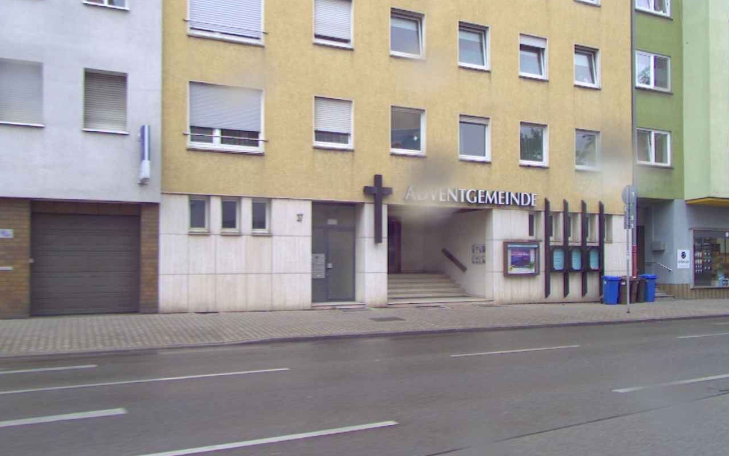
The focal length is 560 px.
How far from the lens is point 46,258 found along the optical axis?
13.2 m

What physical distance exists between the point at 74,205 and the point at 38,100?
253cm

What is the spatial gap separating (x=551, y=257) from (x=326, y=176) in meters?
8.79

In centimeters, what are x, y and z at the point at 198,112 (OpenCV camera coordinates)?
(-443, -296, 1469)

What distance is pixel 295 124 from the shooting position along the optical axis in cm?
1581

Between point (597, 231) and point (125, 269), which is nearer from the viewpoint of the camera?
point (125, 269)

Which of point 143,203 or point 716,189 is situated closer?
point 143,203

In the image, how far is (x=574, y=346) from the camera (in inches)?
391

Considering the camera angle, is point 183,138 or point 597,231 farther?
point 597,231

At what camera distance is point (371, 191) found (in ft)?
55.2

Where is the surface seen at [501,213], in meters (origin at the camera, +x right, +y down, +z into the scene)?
(4.55, -0.45, 19.05)

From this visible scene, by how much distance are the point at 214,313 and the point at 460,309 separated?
22.5 ft

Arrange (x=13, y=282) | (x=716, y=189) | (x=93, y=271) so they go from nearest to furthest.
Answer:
(x=13, y=282)
(x=93, y=271)
(x=716, y=189)

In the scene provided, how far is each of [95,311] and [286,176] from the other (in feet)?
19.8

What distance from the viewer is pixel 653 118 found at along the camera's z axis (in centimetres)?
2267

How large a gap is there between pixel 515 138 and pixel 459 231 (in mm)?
3641

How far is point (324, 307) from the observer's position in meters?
15.3

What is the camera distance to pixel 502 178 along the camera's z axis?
750 inches

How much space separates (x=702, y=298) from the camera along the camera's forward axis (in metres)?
20.7

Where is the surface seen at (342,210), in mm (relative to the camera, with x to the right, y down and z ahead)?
(-693, -524, 17198)

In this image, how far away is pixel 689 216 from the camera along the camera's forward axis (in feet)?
76.8

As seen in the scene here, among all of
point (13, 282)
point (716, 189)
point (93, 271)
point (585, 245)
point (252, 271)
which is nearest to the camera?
point (13, 282)

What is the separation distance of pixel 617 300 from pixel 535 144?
589 cm
